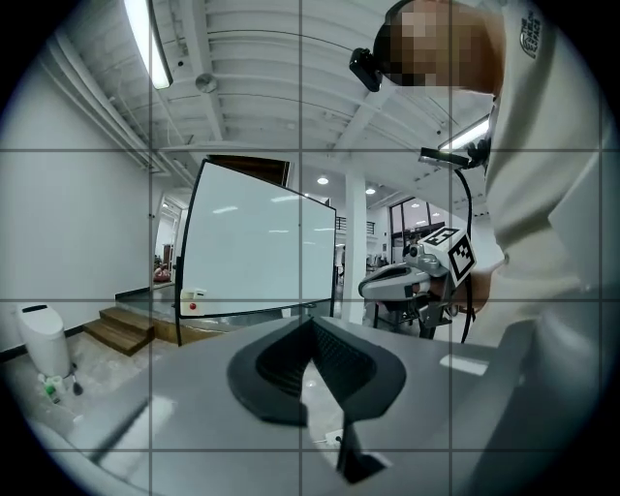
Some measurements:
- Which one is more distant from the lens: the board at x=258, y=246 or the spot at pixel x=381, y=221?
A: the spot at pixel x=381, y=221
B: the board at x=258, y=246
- A
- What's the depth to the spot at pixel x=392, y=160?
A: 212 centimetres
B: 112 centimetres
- A
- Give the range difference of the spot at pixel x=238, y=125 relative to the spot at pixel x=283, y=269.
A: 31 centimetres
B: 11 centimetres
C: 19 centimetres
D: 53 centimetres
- D
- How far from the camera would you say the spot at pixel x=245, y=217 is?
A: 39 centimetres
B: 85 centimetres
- B
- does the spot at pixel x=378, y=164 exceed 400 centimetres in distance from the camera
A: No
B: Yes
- A
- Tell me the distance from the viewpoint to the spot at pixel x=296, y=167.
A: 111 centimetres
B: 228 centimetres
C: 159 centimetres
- B
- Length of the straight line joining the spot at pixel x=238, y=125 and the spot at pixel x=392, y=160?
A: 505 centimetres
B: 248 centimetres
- B
